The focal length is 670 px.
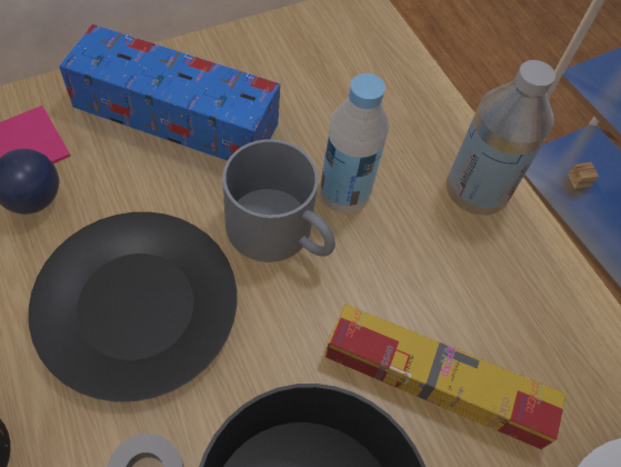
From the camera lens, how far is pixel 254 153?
654mm

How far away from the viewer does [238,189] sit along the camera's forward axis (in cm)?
68.6

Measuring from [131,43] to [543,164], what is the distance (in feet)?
4.200

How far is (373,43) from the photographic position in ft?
2.756

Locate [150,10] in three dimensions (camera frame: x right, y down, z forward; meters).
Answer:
(-0.214, -0.299, 0.880)

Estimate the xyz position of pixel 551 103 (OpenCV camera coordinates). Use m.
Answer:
(0.651, -0.352, 1.862)

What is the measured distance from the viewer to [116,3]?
2.778 feet

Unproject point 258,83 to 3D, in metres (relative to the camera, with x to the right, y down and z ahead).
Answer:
(-0.055, -0.158, 0.703)

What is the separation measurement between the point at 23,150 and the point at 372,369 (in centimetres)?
39.7

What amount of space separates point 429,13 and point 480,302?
5.042 ft

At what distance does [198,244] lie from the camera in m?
0.661

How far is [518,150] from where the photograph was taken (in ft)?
2.054

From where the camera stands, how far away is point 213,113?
67.8 centimetres

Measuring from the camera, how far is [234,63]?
80.6 centimetres

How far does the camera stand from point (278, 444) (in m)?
0.580
